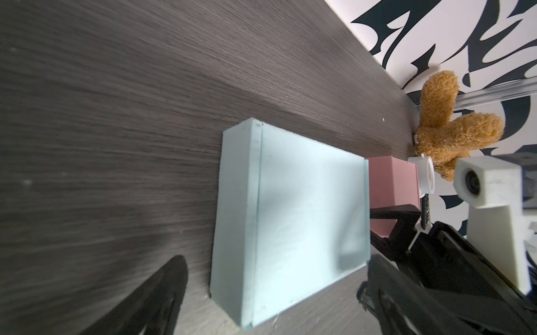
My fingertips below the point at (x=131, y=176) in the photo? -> Yes.
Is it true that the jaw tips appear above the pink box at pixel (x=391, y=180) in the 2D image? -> No.
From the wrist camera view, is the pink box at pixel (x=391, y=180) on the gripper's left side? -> No.
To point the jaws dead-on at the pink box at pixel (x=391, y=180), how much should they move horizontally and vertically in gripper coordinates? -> Right 16.3 cm, then down 5.1 cm.
